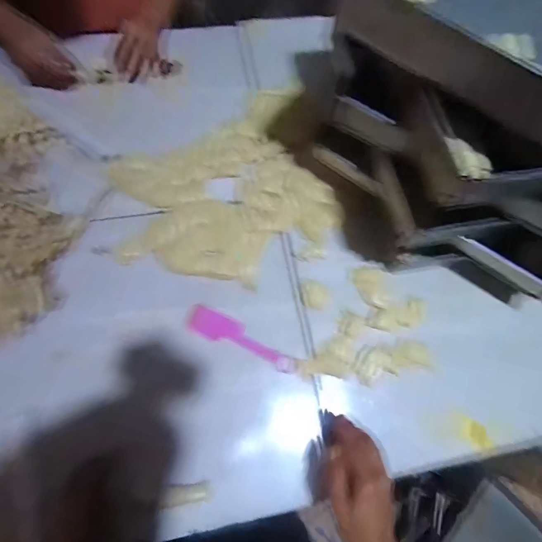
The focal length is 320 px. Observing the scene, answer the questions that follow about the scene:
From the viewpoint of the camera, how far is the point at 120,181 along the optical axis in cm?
58.6

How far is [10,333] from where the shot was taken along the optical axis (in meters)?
0.476

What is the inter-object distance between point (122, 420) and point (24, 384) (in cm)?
15.0

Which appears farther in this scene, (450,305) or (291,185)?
(450,305)

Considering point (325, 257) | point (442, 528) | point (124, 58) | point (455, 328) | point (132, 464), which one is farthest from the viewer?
point (442, 528)

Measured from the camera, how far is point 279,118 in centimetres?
64.7

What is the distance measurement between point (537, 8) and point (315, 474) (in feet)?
2.296

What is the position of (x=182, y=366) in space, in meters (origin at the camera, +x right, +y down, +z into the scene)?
(-0.138, 0.148, 0.496)

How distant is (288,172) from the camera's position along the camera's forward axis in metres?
0.612

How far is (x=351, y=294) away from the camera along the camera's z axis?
546mm

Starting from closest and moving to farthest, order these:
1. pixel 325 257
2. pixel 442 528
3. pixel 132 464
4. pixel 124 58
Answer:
pixel 132 464, pixel 325 257, pixel 124 58, pixel 442 528

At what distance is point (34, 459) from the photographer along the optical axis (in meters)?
0.431

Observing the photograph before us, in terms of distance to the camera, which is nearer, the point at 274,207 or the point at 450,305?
the point at 274,207

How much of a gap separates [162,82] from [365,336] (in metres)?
0.675

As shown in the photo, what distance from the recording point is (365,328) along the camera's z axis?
1.718 feet

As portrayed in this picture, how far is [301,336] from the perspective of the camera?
0.523 m

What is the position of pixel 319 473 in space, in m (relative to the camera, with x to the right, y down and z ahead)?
(0.069, 0.289, 0.454)

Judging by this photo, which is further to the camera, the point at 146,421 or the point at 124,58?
the point at 124,58

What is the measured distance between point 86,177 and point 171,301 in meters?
0.321

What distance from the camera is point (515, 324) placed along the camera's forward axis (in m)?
0.660

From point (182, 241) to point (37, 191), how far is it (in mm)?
272

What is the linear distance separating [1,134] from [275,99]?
20.08 inches

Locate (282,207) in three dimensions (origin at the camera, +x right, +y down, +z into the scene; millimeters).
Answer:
(21, -118, 589)
